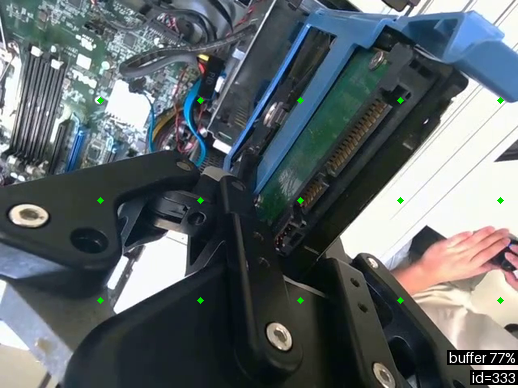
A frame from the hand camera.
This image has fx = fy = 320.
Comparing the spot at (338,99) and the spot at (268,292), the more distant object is the spot at (338,99).
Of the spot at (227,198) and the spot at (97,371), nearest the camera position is the spot at (97,371).
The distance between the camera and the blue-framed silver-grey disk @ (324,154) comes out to 0.102 m.
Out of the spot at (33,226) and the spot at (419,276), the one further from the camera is the spot at (419,276).
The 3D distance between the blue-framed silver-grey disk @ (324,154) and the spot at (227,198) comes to 0.034 m.
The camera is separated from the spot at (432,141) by 0.406 m.
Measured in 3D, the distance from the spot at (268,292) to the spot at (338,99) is 0.068 m.
